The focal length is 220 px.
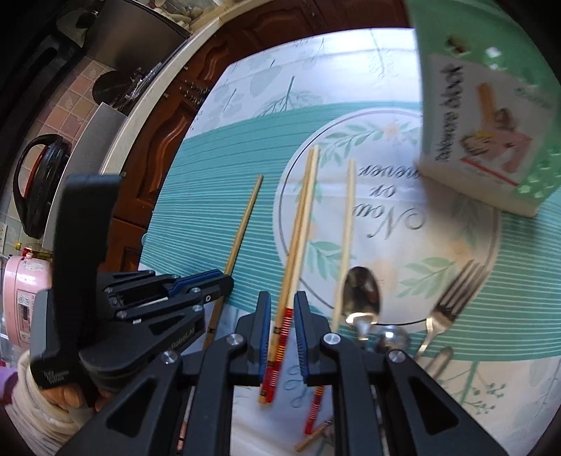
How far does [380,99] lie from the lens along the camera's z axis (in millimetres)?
168

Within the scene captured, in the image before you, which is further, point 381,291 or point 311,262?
point 311,262

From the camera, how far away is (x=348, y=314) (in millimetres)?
136

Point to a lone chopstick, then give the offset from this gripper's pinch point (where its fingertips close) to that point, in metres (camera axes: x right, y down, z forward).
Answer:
[345, 242], offset (0.046, -0.035, 0.023)

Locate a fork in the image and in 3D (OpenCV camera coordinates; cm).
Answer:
(452, 295), at (11.6, 3.7, 10.8)

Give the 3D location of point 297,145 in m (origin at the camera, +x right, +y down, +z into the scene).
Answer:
(0.016, -0.097, 0.200)

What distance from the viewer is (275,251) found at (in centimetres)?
18.2

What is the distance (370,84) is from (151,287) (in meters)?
0.304

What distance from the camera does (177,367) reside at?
6.2 centimetres

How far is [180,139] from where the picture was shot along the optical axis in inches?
18.08

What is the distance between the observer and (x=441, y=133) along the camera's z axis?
3.33 inches

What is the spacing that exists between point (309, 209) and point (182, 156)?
0.256 metres

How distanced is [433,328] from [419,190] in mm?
101

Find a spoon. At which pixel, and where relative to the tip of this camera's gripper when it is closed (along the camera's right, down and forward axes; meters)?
[361, 291], offset (0.052, -0.003, 0.003)

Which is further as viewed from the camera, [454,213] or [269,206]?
[269,206]

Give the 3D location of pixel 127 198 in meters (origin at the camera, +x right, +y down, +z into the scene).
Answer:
(-0.323, -0.089, 0.357)

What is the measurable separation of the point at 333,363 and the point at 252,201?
0.169 metres

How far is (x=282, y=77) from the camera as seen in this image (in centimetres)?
25.0

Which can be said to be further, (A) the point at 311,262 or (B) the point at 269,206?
(B) the point at 269,206

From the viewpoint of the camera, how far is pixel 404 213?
139mm
